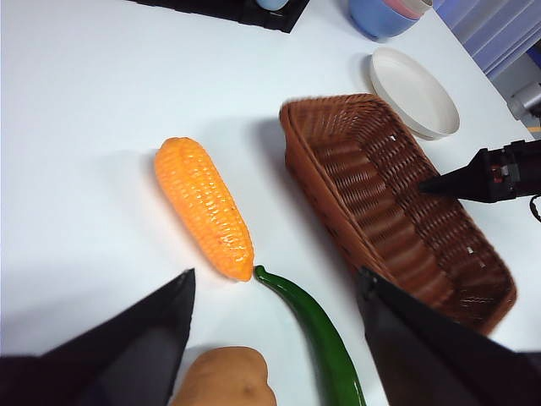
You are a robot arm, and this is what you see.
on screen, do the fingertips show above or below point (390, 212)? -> Below.
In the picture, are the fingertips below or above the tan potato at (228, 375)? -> Above.
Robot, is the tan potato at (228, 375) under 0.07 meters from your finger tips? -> Nope.
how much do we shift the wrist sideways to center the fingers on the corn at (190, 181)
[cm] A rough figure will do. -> 7 centimeters to the left.
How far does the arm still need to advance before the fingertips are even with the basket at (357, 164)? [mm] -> 348 millimeters.
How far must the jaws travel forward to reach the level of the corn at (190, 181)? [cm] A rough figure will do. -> 18 centimeters.
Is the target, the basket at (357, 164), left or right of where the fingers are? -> Right.
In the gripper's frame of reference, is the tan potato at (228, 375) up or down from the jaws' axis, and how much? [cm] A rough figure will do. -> 11 centimeters down.
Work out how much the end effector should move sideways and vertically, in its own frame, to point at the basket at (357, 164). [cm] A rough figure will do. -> 10 centimeters to the right and 5 centimeters down.
